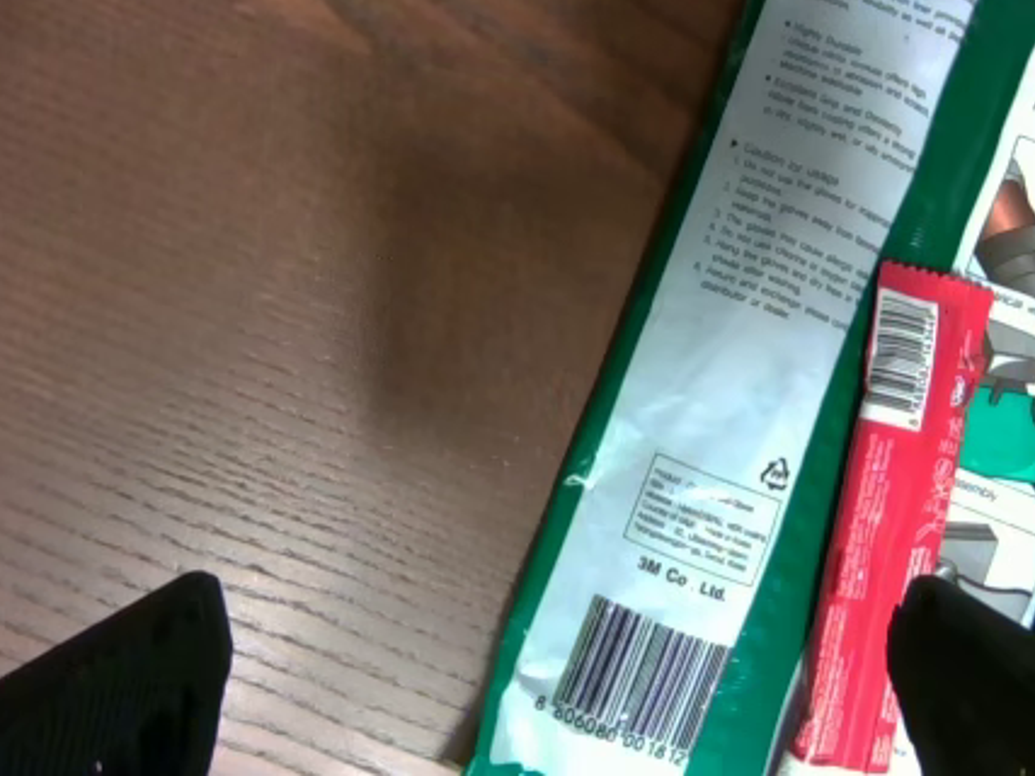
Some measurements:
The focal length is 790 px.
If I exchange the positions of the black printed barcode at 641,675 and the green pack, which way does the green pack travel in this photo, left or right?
left
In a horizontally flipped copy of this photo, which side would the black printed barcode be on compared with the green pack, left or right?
right
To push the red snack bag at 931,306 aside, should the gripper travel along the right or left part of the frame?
right
